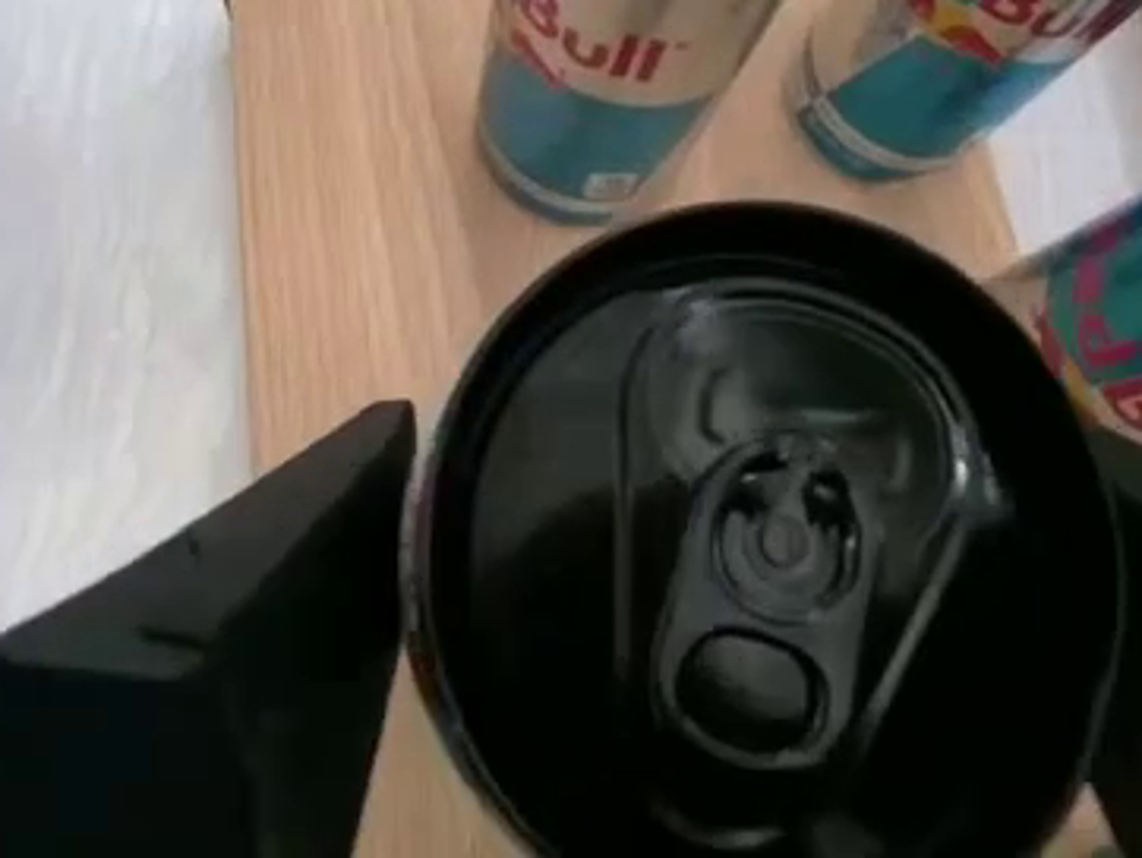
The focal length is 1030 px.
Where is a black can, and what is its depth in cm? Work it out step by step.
Position in the image: (761, 585)
Edges: (405, 533), (1111, 527)
Size in pixels = √((1111 - 405)² + (533 - 527)²) = 706 px
Physical size ≈ 5.7 cm
Depth = focal length · physical size / size in pixels = 1030 · 5.7 / 706 = 8.3 cm
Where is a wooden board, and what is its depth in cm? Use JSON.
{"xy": [392, 244], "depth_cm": 23.9}
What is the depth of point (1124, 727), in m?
0.080
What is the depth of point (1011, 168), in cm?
33.1
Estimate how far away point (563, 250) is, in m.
0.245
